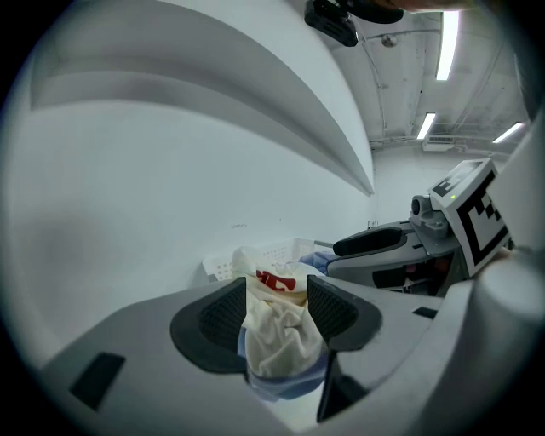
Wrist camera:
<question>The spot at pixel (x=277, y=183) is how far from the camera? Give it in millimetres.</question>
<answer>It's about 430 millimetres away.</answer>
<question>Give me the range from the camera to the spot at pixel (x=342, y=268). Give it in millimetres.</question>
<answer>It's roughly 108 millimetres from the lens.</answer>
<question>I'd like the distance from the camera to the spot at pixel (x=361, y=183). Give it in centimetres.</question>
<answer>Maybe 188.8 centimetres.</answer>
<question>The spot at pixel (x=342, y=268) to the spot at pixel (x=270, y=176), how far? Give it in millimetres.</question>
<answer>I get 355 millimetres.</answer>
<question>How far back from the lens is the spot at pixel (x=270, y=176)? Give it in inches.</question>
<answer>The camera is 15.9 inches from the spot at pixel (x=270, y=176).</answer>
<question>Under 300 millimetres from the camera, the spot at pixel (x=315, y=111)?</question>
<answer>nope</answer>
